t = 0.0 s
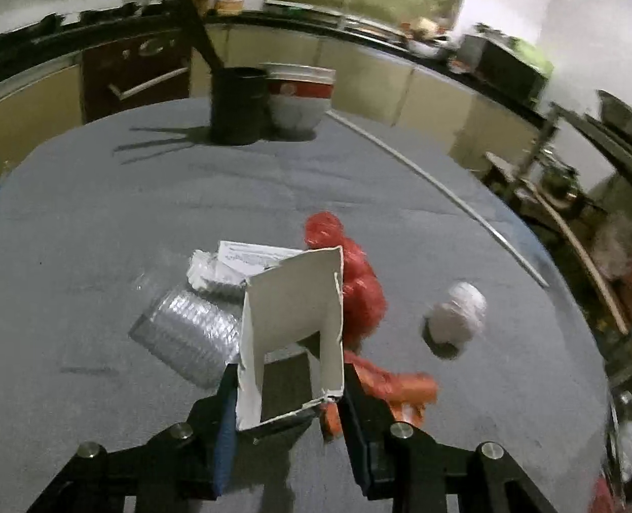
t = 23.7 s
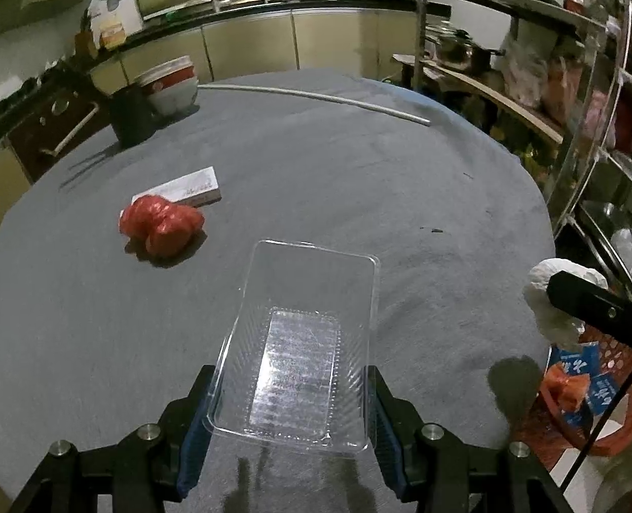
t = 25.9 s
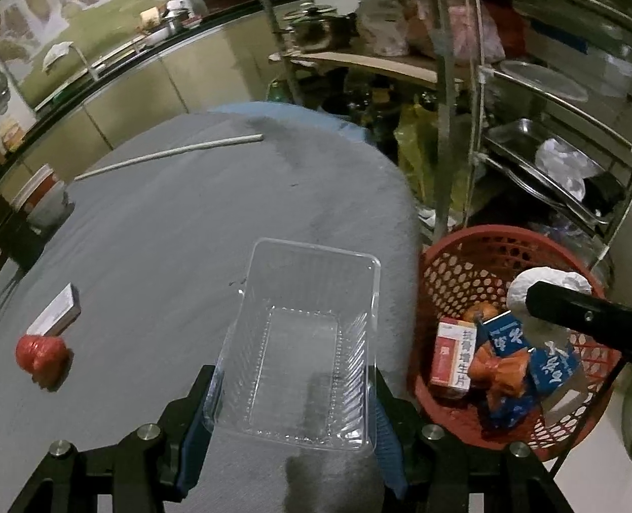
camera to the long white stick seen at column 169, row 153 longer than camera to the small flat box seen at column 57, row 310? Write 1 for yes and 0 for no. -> 1
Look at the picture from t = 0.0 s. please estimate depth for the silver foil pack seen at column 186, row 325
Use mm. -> 195 millimetres
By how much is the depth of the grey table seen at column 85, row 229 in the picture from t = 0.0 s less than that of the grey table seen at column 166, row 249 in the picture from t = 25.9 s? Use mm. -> 79 millimetres
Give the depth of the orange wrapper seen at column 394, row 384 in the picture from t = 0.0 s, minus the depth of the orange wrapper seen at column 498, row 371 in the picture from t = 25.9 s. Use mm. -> -77 millimetres
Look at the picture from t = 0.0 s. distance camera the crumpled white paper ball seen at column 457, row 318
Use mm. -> 219 millimetres
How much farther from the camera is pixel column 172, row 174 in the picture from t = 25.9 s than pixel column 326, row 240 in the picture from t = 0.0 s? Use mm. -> 232 millimetres
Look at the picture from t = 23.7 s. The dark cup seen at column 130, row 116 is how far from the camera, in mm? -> 423 millimetres
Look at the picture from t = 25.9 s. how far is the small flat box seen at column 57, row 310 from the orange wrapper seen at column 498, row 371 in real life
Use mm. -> 494 millimetres
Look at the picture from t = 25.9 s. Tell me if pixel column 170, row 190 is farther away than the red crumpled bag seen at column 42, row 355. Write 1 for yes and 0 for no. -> 1
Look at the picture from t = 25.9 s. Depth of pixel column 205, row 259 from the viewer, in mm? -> 285 millimetres
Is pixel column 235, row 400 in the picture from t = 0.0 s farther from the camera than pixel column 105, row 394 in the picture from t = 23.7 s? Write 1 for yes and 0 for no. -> 0
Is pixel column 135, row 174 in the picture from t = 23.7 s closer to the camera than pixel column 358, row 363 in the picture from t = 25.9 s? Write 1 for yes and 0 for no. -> 0
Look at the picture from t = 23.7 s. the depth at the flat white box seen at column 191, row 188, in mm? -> 309 millimetres
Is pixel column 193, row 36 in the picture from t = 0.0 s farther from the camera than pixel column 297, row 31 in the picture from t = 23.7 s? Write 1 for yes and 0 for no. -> 0
